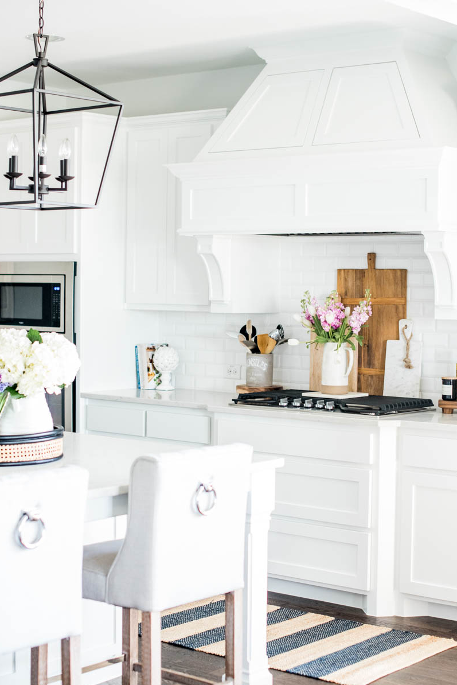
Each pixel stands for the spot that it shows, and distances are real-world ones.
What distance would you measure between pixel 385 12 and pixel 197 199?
4.48ft

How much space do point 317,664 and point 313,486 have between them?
102cm

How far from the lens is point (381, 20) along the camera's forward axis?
470 centimetres

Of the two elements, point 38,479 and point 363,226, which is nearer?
point 38,479

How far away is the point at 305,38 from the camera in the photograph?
200 inches

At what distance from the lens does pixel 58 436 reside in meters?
3.34

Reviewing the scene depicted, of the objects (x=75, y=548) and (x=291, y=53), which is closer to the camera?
(x=75, y=548)

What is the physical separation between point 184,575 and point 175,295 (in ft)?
9.84

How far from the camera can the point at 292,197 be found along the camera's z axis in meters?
5.01

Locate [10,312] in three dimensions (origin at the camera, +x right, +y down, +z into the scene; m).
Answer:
(-1.26, -0.17, 6.06)

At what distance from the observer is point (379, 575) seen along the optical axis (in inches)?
184

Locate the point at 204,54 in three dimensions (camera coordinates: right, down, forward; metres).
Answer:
(-0.13, -1.52, 5.50)

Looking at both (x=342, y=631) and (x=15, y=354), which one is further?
(x=342, y=631)

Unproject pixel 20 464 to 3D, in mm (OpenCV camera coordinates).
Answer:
(-634, 371, 3191)

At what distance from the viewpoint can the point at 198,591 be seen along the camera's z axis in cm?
302

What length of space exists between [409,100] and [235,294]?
4.63ft

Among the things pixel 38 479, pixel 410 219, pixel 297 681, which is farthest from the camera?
pixel 410 219

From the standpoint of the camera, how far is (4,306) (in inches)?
239

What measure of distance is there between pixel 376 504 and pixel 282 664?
0.94 m

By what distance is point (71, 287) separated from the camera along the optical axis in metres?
5.75

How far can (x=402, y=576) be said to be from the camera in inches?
185

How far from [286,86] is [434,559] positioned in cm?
239

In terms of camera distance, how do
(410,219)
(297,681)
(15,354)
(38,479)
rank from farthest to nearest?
1. (410,219)
2. (297,681)
3. (15,354)
4. (38,479)
